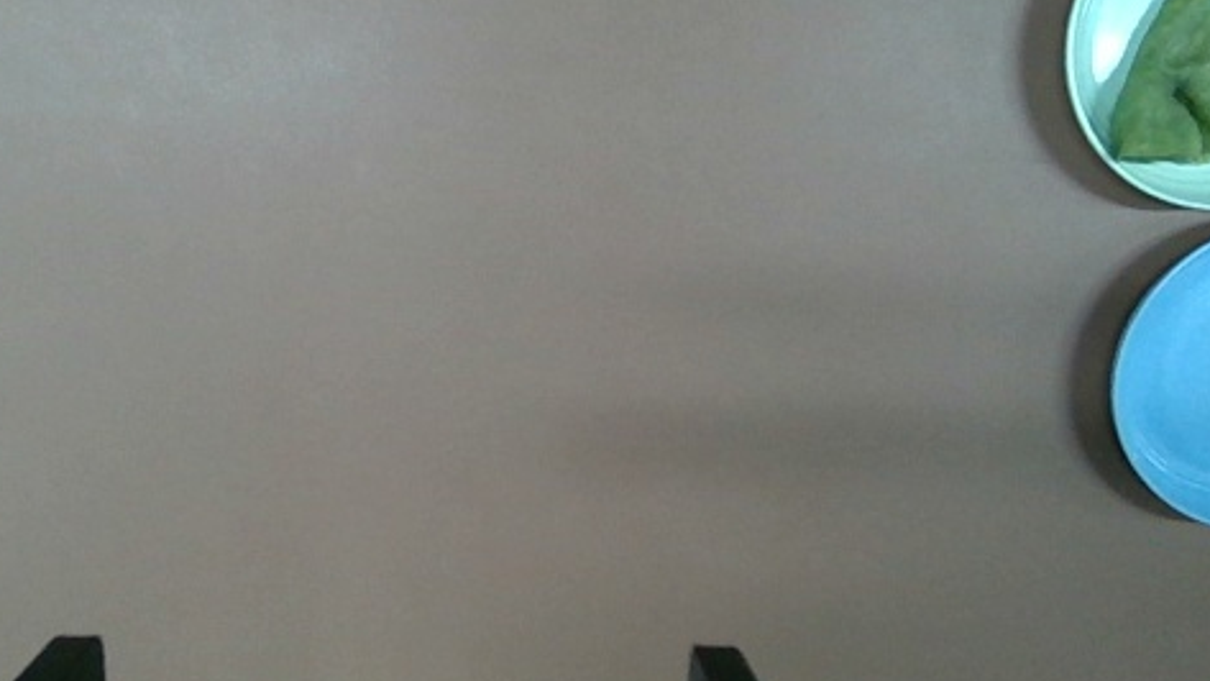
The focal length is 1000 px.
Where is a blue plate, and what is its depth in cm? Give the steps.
Position in the image: (1195, 352)
Endpoints: (1192, 254), (1192, 515)
Apparent size = 515 - 254 = 261 px
Physical size ≈ 16.3 cm
Depth = focal length · physical size / apparent size = 1000 · 16.3 / 261 = 62.5 cm
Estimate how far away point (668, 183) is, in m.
0.61
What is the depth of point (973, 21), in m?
0.59
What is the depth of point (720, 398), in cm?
62.6
